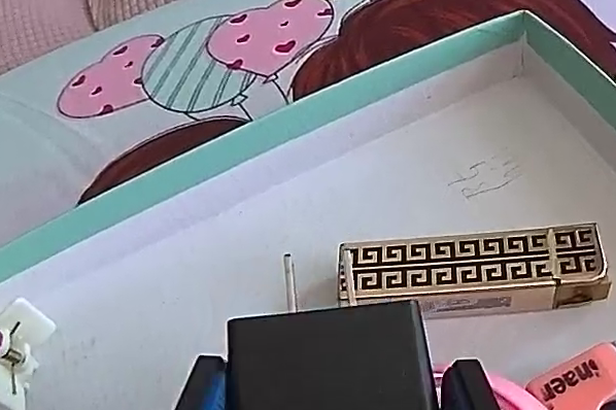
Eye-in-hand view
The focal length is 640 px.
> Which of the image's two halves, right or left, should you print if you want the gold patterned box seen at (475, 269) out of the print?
Left
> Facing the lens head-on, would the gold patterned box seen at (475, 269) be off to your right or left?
Left
